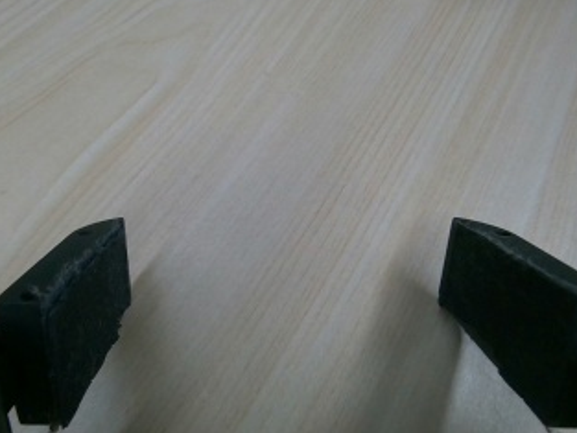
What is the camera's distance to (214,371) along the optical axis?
3.70 inches

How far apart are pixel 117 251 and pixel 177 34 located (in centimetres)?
10.2

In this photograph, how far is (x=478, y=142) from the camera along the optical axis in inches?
5.18

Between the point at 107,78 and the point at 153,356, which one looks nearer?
the point at 153,356

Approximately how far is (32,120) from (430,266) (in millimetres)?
131

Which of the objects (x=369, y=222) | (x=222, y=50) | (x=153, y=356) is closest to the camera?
(x=153, y=356)

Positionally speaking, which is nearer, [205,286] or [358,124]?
[205,286]

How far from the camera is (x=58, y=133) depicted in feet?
0.399

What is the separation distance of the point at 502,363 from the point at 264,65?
0.114 m

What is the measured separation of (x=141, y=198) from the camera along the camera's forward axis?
11.3cm

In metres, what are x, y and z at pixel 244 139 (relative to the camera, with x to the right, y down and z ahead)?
(-0.014, -0.025, 0.126)

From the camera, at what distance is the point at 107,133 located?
0.123m

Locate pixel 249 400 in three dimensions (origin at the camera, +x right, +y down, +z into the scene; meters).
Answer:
(-0.009, 0.043, 0.092)

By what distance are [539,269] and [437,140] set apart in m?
0.069

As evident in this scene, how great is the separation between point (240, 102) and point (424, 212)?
68 millimetres

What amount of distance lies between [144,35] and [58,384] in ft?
0.422

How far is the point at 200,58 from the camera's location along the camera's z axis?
141 millimetres

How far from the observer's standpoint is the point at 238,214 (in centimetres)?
11.4

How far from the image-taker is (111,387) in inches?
3.55

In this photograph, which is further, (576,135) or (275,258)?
(576,135)

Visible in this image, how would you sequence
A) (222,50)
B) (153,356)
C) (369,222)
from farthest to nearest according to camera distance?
(222,50)
(369,222)
(153,356)

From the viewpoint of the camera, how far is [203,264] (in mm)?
106

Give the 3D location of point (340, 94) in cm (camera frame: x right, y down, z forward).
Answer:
(1.7, -4.1, 13.7)
